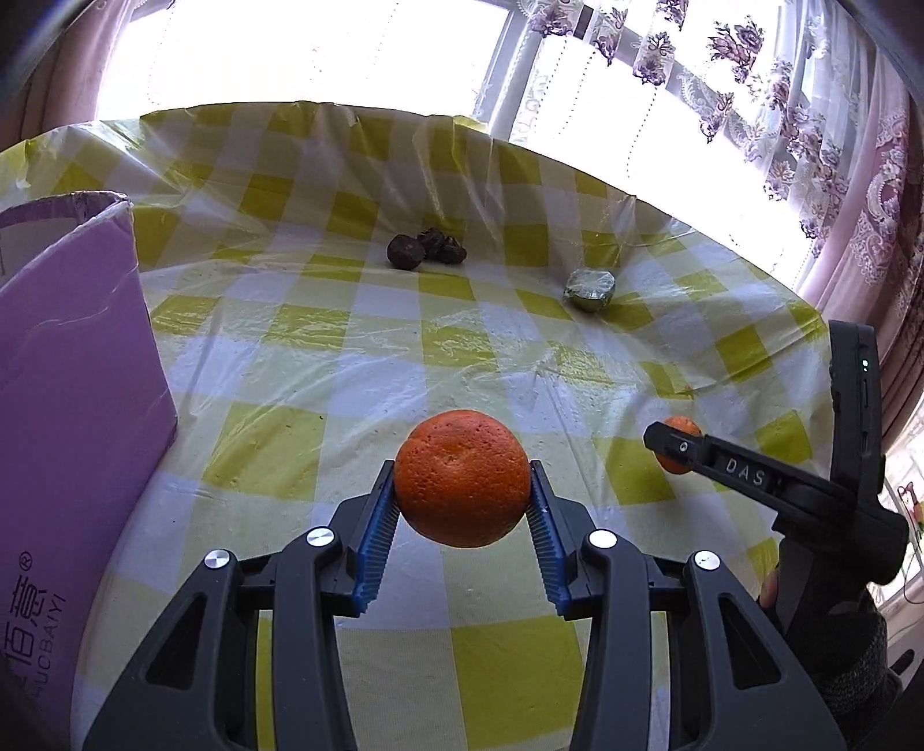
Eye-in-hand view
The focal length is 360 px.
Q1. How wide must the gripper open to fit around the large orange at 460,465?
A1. 0.041 metres

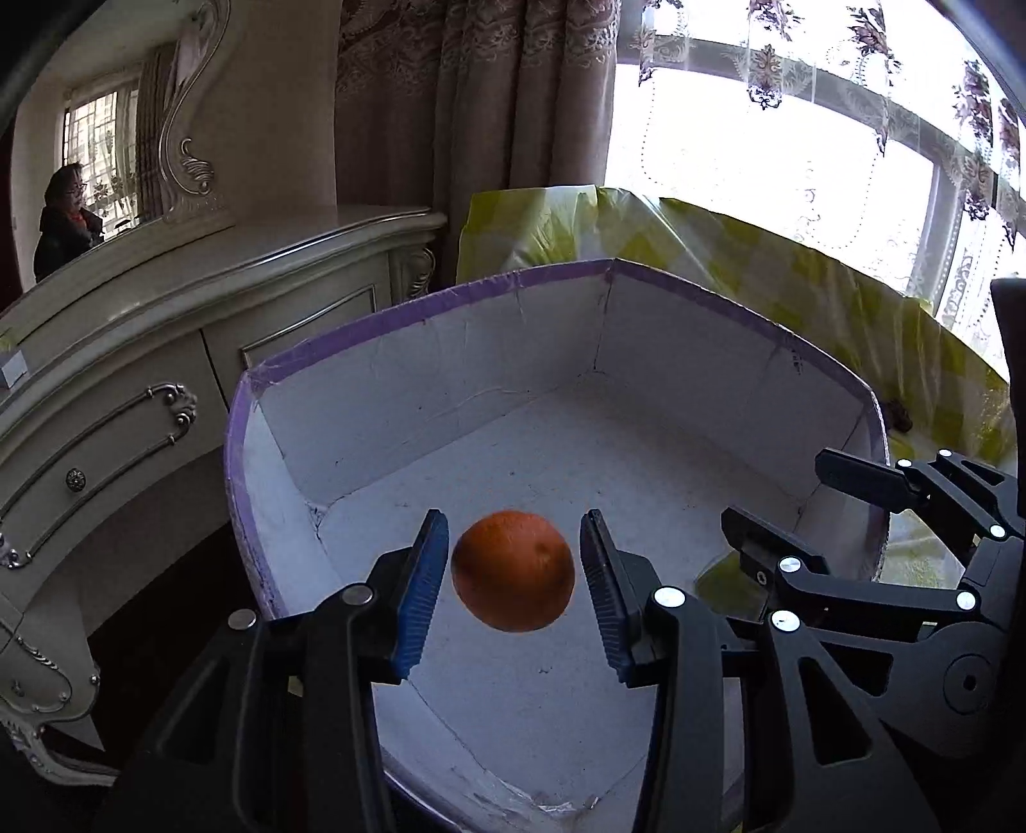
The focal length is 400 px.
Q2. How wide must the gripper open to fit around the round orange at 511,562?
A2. 0.033 metres

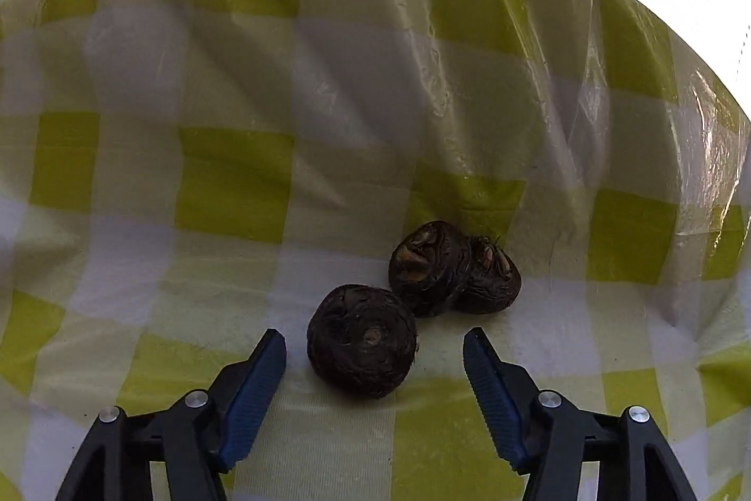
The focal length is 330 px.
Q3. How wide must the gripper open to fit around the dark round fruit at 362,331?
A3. 0.039 metres

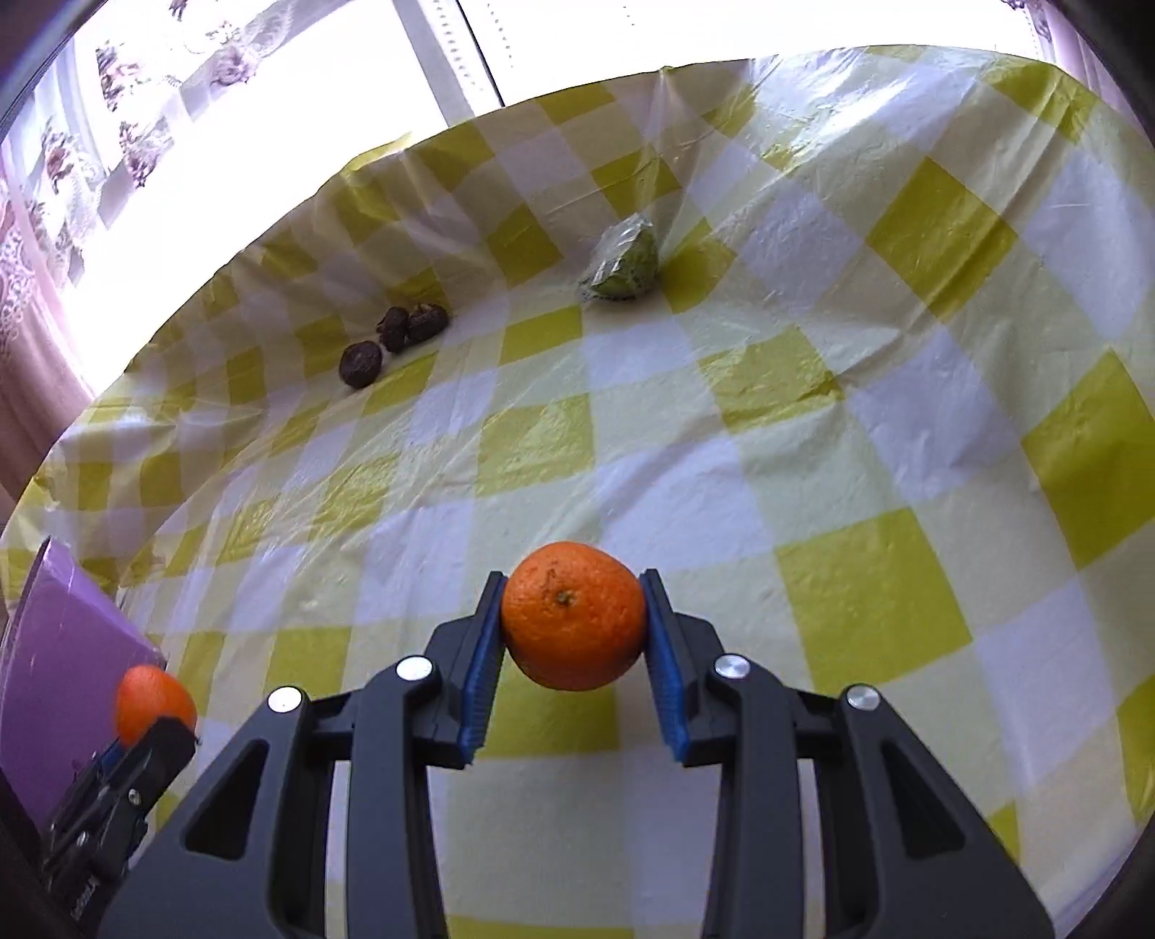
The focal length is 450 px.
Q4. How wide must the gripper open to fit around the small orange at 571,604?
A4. 0.034 metres

